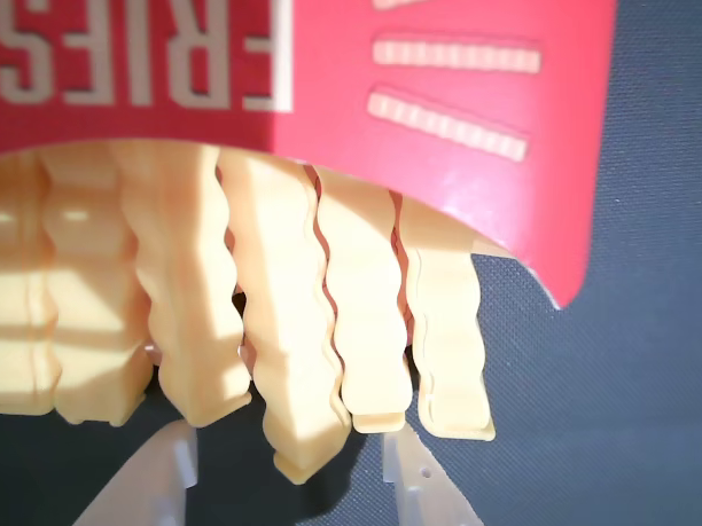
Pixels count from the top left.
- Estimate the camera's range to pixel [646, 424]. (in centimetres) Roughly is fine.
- 14 centimetres
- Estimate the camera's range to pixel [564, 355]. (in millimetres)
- 132 millimetres
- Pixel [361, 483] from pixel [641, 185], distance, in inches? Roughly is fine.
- 4 inches
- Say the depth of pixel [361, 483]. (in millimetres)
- 135 millimetres
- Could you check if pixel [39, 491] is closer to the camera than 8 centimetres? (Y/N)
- N
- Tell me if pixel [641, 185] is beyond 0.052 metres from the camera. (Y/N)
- Y
